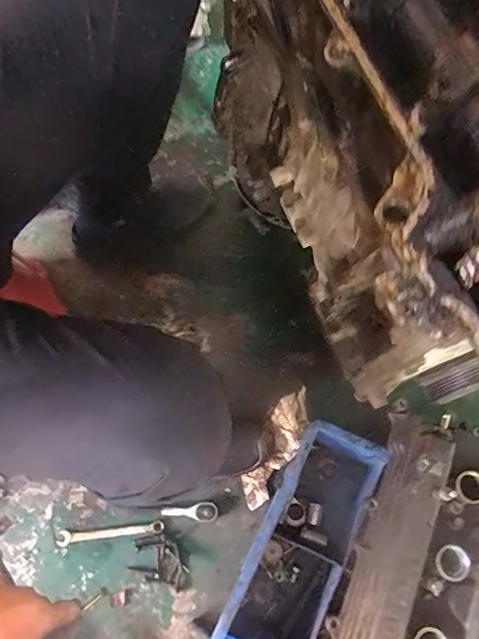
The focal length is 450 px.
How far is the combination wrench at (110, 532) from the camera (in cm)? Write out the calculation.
Edge pixels: (55, 540), (164, 525)
Real size across the line of sight ≈ 16.0 cm
Size in pixels = √((164 - 55)² + (540 - 525)²) = 110 px
Depth = focal length × real size / size in pixels = 450 × 16.0 / 110 = 65.5 cm
